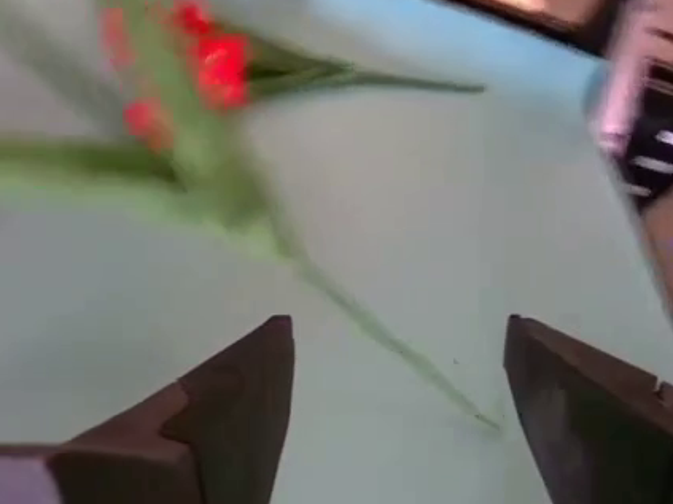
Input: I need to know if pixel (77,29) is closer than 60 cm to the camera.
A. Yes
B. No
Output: A. Yes
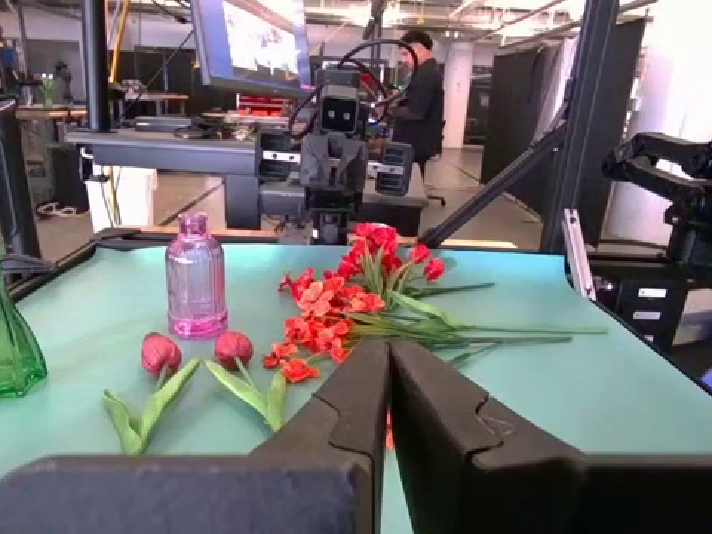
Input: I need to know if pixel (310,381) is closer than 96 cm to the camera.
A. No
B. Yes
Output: B. Yes
